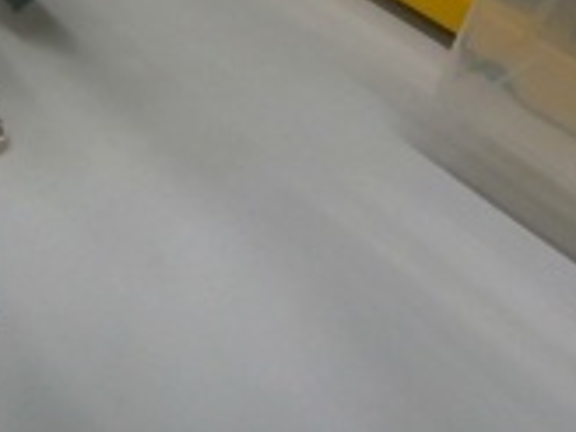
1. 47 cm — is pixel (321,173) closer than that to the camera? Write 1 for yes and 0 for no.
1
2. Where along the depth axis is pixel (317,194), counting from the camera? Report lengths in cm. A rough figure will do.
About 22 cm.
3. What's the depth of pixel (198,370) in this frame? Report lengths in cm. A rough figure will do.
About 17 cm.
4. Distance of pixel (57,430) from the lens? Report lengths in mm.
About 153 mm.
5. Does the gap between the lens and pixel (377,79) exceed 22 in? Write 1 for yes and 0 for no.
0
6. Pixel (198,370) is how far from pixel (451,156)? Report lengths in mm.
About 114 mm.
